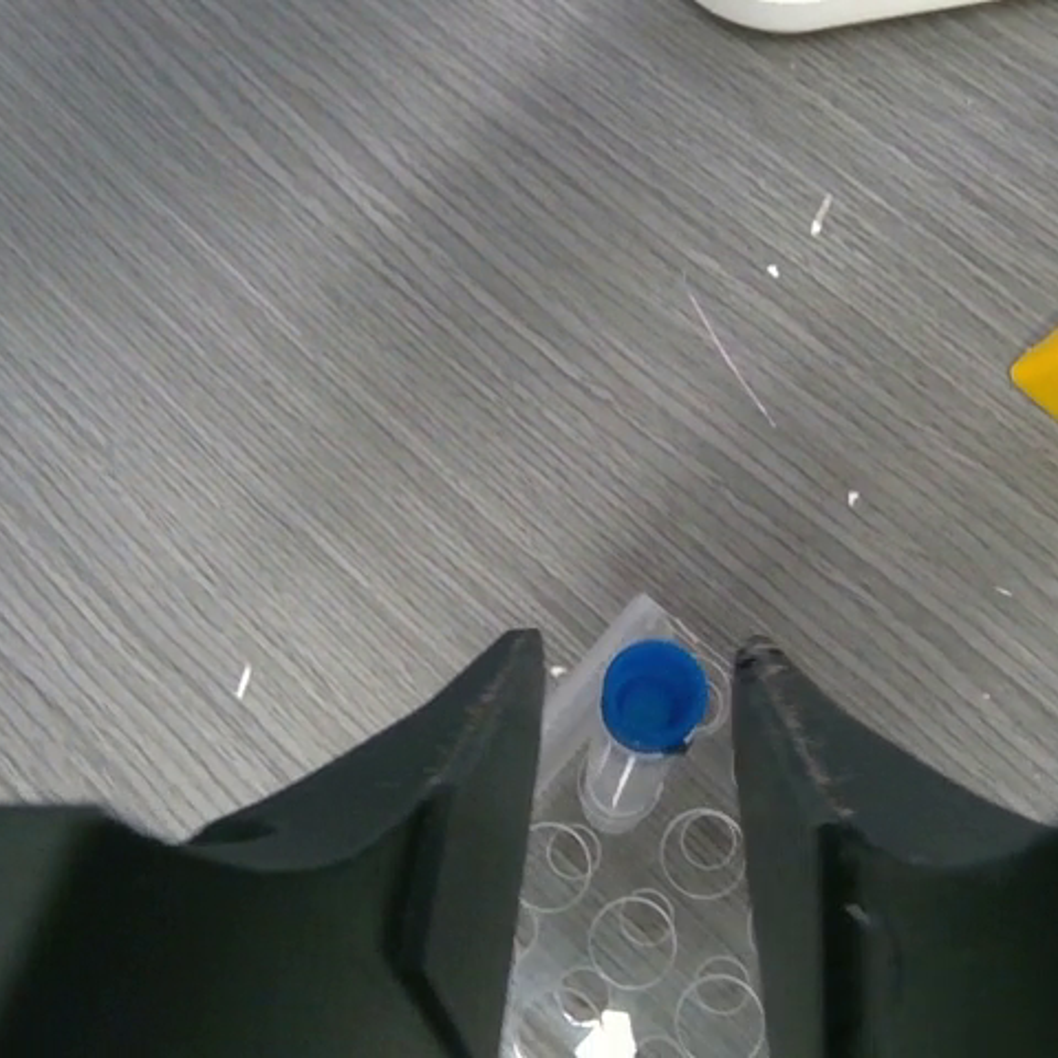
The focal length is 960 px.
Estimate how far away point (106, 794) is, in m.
0.20
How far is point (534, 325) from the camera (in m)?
0.22
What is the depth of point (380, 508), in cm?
21.3
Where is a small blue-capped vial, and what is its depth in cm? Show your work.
Pixel: (657, 688)
Endpoints: (599, 727), (685, 747)
Apparent size = √((685 − 599)² + (747 − 727)²) = 88 px
Physical size ≈ 1.1 cm
Distance from the camera = focal length × physical size / apparent size = 960 × 1.1 / 88 = 12.0 cm
